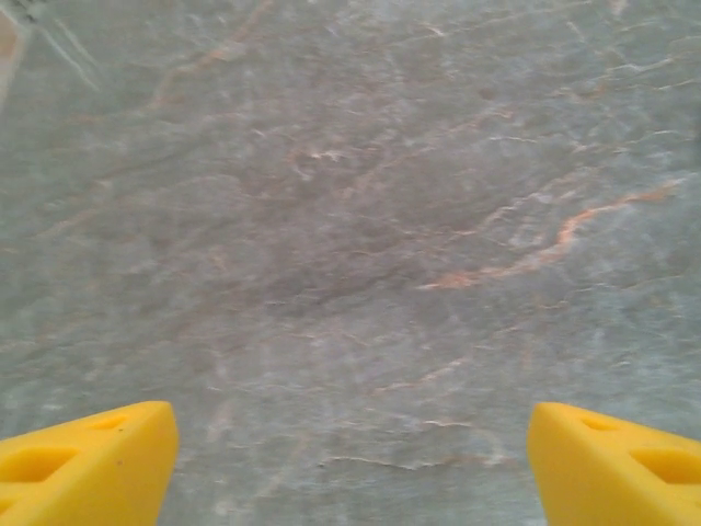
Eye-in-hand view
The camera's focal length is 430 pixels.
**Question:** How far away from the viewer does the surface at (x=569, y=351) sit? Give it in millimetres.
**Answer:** approx. 244 millimetres

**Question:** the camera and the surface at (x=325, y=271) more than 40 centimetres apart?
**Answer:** no

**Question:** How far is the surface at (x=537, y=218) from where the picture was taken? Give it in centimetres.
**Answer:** approx. 27.5 centimetres

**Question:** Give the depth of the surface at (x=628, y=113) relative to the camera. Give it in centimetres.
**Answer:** approx. 29.4 centimetres

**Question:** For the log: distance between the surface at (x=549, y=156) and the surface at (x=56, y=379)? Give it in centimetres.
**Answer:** approx. 35.6 centimetres

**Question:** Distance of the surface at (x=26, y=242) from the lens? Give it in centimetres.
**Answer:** approx. 31.6 centimetres

